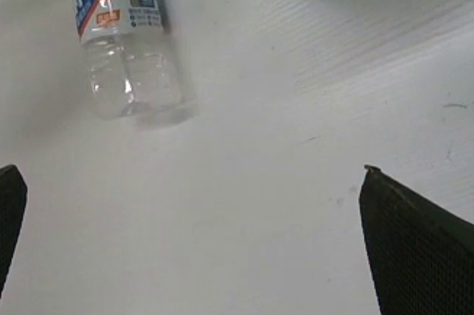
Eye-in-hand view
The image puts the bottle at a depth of 46.8 centimetres.
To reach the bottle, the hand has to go left.
